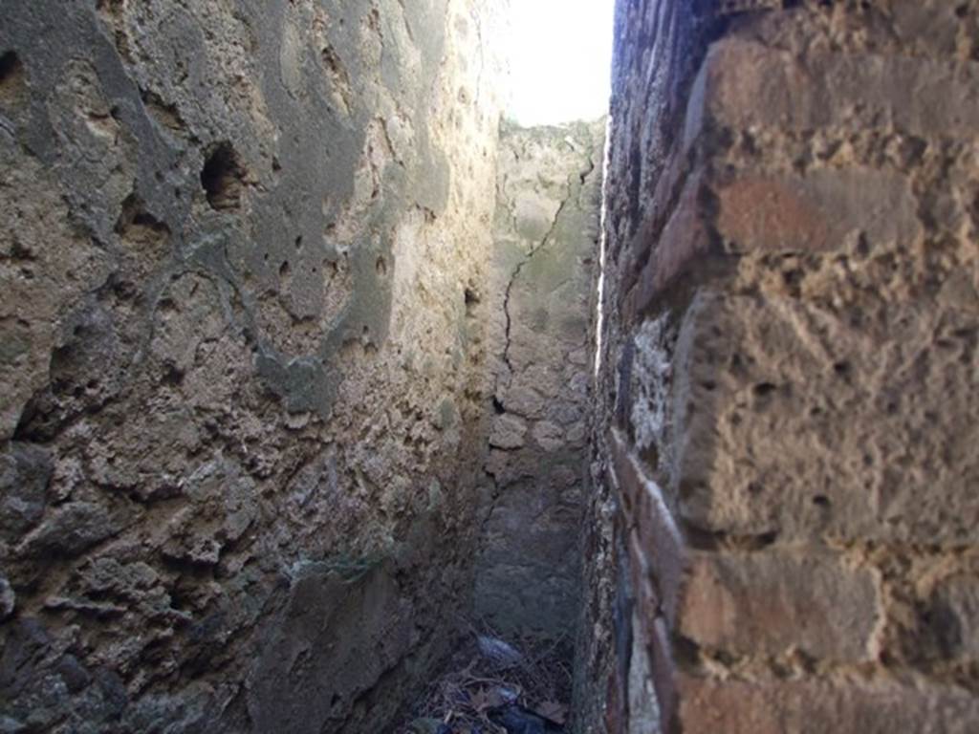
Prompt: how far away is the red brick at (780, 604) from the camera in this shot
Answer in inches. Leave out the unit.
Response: 29.1

